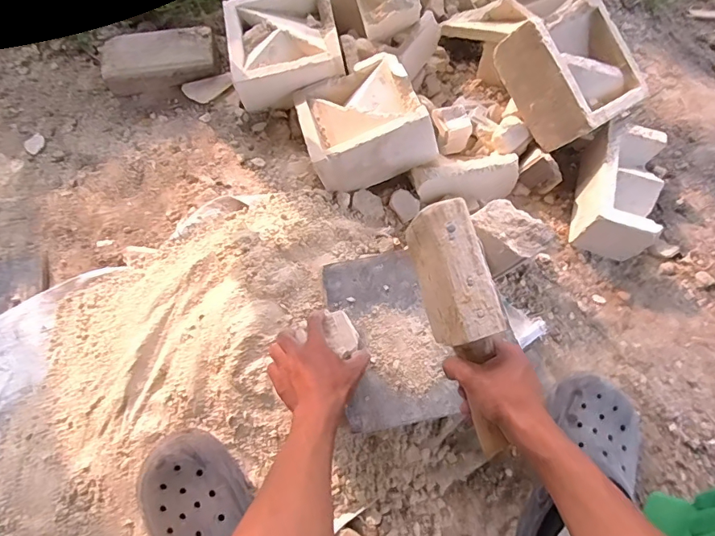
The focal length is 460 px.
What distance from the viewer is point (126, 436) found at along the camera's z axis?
57.8 cm

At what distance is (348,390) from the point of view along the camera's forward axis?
0.501 metres

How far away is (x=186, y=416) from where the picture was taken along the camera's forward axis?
583mm

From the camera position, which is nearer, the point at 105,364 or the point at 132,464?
the point at 132,464

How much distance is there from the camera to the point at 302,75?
0.788 meters

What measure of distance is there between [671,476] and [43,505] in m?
0.808

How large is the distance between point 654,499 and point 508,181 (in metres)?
0.480

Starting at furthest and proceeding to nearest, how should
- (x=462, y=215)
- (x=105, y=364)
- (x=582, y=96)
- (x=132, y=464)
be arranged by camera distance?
(x=582, y=96) → (x=105, y=364) → (x=132, y=464) → (x=462, y=215)

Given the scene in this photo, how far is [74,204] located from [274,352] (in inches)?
19.61

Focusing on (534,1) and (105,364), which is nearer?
(105,364)

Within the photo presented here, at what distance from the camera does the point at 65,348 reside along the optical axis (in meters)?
0.677

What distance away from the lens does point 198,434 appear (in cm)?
54.6

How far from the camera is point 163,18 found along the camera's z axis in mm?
947

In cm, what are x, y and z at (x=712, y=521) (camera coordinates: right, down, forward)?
(31.0, 22.1, 39.8)

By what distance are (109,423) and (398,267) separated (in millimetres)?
441

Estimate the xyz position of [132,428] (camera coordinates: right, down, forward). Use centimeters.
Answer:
(-28.7, 20.5, 58.2)

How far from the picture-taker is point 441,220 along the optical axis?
45.3 cm

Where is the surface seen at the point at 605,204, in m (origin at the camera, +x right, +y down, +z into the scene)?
(0.378, -0.097, 0.697)

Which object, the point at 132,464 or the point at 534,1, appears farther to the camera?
the point at 534,1

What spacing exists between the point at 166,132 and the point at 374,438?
26.00 inches

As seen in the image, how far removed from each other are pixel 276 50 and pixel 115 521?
29.95 inches

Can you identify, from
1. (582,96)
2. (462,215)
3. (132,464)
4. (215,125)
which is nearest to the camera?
(462,215)

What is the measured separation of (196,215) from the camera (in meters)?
0.745
